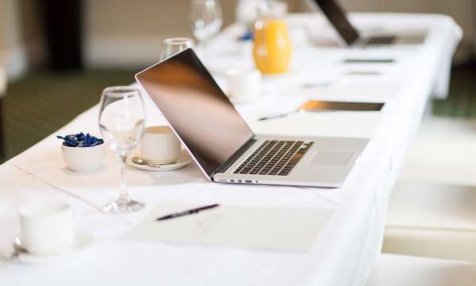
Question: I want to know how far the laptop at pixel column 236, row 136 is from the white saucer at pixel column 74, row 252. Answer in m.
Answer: 0.598 m

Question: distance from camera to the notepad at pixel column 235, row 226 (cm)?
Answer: 171.9 cm

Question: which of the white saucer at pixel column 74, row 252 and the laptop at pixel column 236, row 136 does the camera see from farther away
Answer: the laptop

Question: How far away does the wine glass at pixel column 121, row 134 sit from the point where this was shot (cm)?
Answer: 173.6 cm

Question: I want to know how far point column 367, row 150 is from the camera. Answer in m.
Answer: 2.131 m

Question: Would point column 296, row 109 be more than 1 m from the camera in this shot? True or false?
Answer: true

